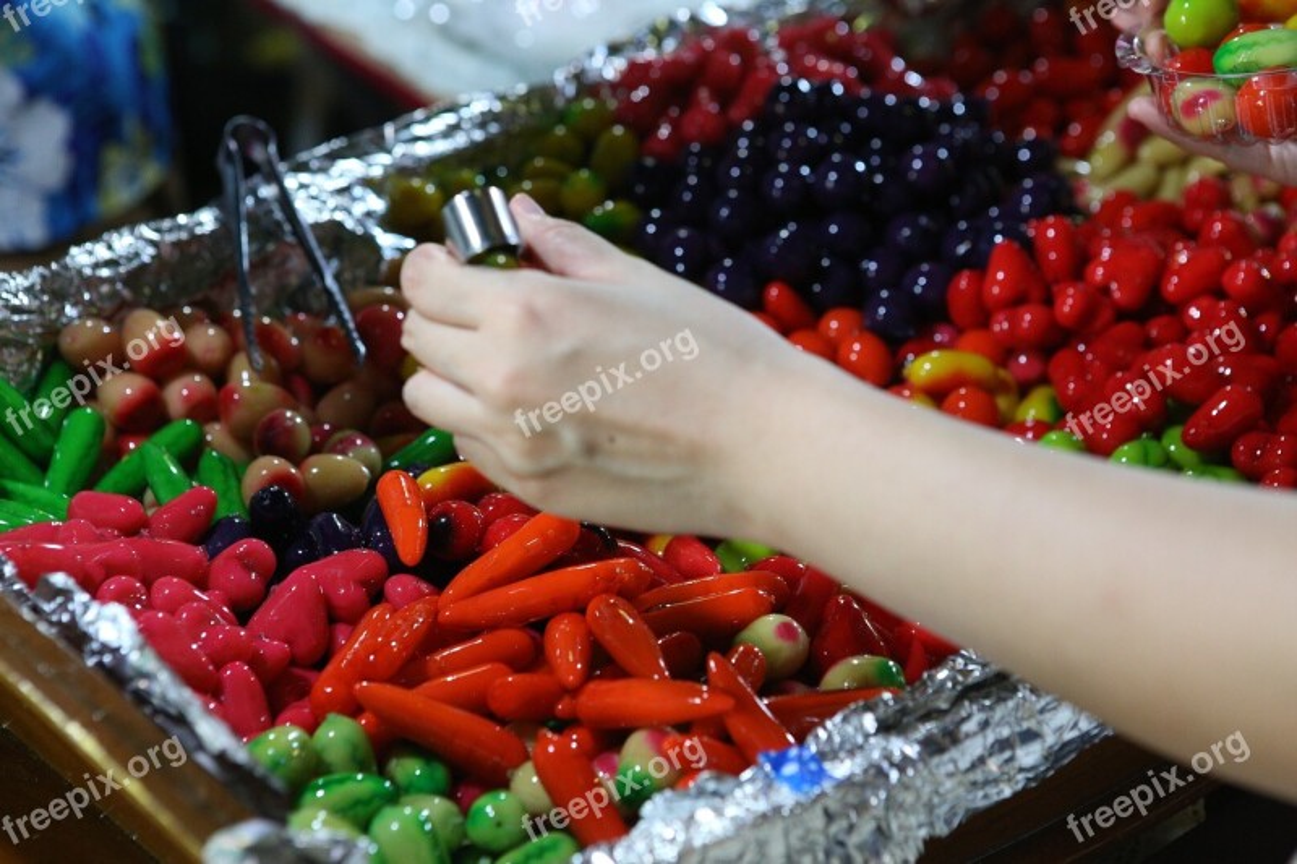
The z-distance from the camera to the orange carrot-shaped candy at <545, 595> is 71 centimeters.
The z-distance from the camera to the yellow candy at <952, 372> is 86 centimeters.
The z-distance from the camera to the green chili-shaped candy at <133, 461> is 83 centimeters.
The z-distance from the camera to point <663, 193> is 101 centimeters.
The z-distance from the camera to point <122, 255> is 91 centimeters.
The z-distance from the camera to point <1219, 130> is 81 centimeters.
